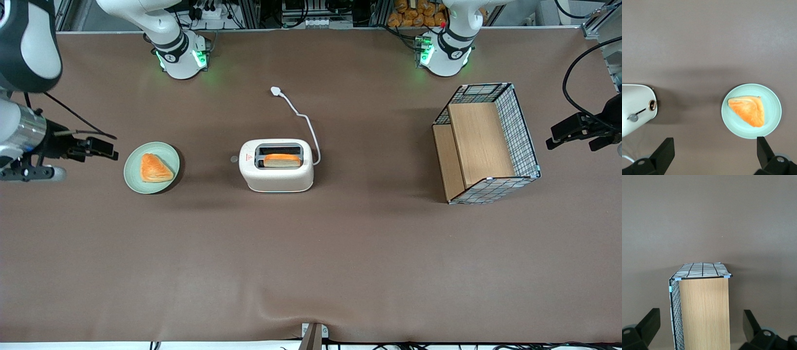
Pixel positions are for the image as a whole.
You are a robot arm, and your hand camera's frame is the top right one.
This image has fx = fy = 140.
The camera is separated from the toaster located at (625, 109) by 38.8 centimeters.
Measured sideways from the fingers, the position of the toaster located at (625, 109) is 27.0 centimeters left.
